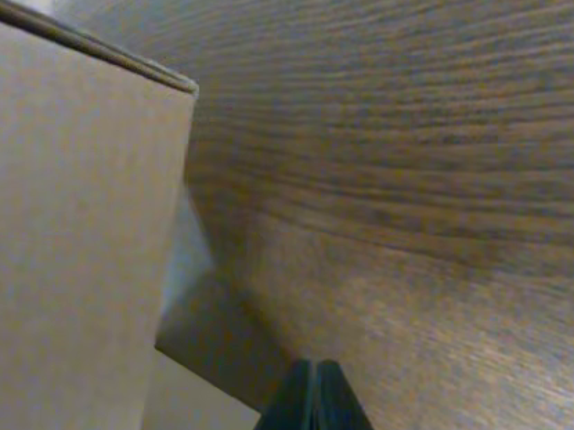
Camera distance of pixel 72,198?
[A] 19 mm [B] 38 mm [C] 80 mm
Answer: C
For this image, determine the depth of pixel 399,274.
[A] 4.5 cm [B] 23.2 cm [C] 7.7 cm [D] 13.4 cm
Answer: D
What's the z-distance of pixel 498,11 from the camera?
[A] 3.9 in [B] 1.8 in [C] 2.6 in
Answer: A
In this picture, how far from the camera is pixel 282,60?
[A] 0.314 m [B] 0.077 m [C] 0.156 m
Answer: C
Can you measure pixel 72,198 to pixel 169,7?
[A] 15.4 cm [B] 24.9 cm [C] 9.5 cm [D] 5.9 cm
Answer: A
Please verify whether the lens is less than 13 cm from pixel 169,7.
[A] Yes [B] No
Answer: B
